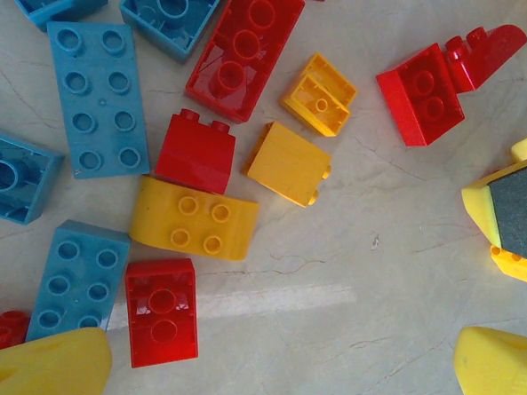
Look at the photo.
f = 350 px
Which is nearer to bumping into the top border of the picture: the yellow sloped lego seen at (176, 217) or the blue brick seen at (93, 53)?
Answer:
The blue brick
When listing objects in order starting from the image's left edge, does the red lego seen at (161, 286) come before or after the gripper?
Answer:
Before
After swapping the blue brick seen at (93, 53) with the yellow sloped lego seen at (176, 217), is the blue brick seen at (93, 53) on the left or right side of the yellow sloped lego seen at (176, 217), as seen by the camera?
Answer:
Right
If y increases upward from the bottom of the image, is the y of the blue brick seen at (93, 53) minus the y of the red lego seen at (161, 286) negative or positive?
Answer:
Positive
Which way would a fan aimed from the yellow sloped lego seen at (176, 217) at the blue brick seen at (93, 53) push the air, right or left as seen by the camera?
Answer:
Left
